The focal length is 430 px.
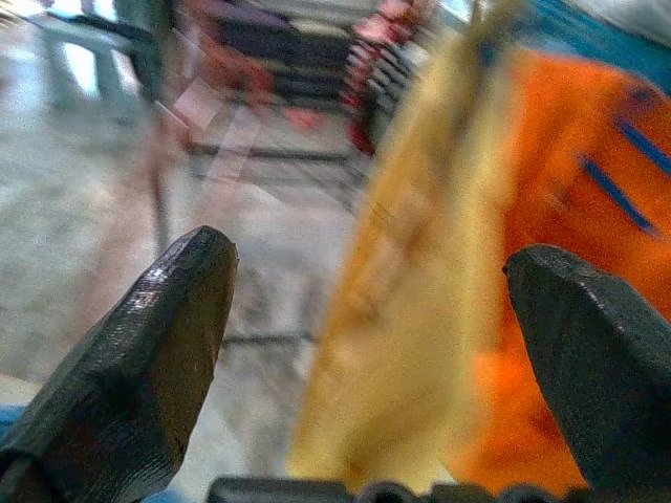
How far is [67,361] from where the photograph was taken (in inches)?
2.38

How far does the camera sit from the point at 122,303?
0.068m

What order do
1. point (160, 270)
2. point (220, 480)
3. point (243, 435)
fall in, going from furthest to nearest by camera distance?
point (243, 435), point (160, 270), point (220, 480)

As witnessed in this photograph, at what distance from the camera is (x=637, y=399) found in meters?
0.062

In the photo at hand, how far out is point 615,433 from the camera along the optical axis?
0.067m

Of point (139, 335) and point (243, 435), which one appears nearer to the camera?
point (139, 335)

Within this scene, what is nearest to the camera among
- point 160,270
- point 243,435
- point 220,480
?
point 220,480

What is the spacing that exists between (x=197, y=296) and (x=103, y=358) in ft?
0.065

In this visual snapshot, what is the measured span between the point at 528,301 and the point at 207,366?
0.069 metres

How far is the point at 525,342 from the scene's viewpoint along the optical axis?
0.096 metres

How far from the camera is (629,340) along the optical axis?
64 millimetres

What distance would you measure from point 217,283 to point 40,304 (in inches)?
40.40

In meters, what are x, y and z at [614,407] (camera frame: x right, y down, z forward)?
(0.044, 0.025, 0.067)

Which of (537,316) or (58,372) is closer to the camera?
(58,372)

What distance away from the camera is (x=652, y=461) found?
0.061 m

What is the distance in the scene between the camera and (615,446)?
6.7cm

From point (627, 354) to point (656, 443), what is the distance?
0.48 inches

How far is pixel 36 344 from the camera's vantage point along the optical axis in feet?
2.815

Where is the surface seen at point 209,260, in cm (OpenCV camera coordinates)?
(-2.5, 0.2, 8.4)

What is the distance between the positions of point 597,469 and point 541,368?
21 millimetres

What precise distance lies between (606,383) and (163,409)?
0.070 meters

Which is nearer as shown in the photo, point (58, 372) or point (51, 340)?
point (58, 372)

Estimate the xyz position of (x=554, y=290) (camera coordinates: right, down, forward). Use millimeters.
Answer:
(43, 8, 82)
